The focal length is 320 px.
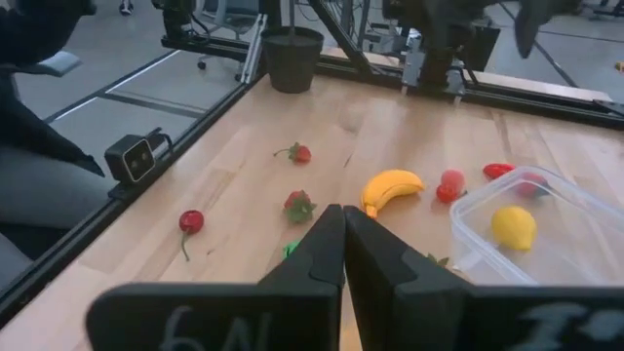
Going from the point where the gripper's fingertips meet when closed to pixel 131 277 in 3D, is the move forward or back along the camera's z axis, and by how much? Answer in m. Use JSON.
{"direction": "forward", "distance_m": 0.198}

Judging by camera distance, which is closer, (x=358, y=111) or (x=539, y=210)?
(x=539, y=210)

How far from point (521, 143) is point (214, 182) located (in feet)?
1.679

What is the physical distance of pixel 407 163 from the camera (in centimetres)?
48.1

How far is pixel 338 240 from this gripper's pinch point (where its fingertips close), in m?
0.033

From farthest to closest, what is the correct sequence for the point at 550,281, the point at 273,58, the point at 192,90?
1. the point at 192,90
2. the point at 273,58
3. the point at 550,281

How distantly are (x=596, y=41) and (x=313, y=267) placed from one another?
5.568m

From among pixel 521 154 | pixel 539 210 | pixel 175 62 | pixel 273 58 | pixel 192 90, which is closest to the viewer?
pixel 539 210

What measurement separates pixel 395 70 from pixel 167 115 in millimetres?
1797

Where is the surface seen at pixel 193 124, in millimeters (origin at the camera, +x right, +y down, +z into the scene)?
(-190, -80, 512)

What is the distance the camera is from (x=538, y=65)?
324.1 cm

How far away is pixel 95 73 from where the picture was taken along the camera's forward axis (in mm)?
2516

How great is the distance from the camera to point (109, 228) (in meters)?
0.352

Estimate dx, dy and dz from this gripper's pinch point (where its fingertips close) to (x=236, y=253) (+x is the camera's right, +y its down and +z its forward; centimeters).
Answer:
(-9.0, 6.7, 22.8)

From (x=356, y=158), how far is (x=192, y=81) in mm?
2373

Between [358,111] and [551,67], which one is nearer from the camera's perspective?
[358,111]

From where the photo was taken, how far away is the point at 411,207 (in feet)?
1.343

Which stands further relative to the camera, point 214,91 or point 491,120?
point 214,91

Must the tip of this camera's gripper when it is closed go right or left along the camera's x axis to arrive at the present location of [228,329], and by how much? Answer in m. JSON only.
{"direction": "left", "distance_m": 0.020}

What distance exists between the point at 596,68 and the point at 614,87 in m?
0.477

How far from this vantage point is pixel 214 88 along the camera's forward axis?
243.4 centimetres

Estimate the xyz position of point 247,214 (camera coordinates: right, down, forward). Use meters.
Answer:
(-0.077, 0.049, 0.382)

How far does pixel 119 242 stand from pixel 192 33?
611 mm

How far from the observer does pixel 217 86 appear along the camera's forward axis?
2452mm

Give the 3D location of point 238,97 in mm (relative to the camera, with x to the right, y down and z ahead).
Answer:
(-139, -147, 605)

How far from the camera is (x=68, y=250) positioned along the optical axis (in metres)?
0.321

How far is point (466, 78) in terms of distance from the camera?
2.254 ft
